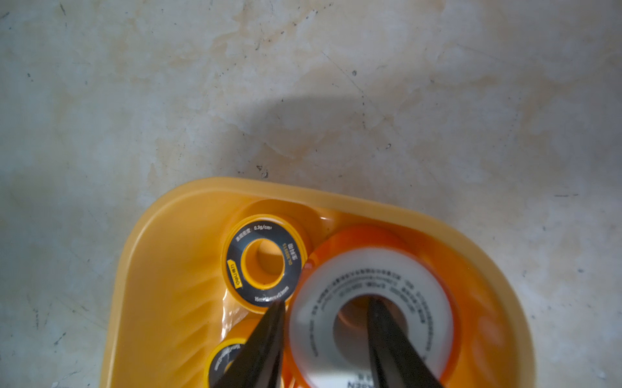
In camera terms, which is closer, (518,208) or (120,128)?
(518,208)

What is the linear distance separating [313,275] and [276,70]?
0.131 metres

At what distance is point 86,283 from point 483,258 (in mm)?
268

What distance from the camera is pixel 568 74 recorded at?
12.7cm

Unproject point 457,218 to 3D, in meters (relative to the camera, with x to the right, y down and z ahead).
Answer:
(0.086, 0.017, 0.135)

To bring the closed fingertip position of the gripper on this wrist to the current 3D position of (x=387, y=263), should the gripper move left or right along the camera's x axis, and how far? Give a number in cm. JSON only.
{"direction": "right", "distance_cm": 2.6}

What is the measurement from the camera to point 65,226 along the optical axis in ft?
0.589

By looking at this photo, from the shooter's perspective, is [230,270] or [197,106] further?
[197,106]

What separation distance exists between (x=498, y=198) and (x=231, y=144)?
0.177 m

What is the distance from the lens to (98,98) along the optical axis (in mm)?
176

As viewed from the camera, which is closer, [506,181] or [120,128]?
[506,181]

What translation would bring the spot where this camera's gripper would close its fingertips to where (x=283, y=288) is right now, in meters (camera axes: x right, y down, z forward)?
(-0.021, 0.004, 0.033)

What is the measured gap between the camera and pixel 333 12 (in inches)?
5.81

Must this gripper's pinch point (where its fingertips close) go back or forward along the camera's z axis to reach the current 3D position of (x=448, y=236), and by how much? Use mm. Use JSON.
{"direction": "back", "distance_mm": 22}

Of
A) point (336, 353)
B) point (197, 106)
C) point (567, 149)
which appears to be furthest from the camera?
point (197, 106)

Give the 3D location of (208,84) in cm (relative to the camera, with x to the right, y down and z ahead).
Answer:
(-8.1, -7.3, 16.1)

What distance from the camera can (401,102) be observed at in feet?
0.461

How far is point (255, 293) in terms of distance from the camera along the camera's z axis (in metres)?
0.131

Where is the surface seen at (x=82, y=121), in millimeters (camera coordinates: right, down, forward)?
(-193, -52, 178)

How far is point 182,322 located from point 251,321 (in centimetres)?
4.1

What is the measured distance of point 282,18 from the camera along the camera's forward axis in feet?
0.501

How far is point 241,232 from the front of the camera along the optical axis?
130 millimetres

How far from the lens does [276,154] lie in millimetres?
153

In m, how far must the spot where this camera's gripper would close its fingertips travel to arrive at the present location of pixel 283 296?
0.040

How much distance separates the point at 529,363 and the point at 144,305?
0.491 feet

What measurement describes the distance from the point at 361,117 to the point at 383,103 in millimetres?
16

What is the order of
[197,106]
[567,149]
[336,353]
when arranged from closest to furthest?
[336,353] → [567,149] → [197,106]
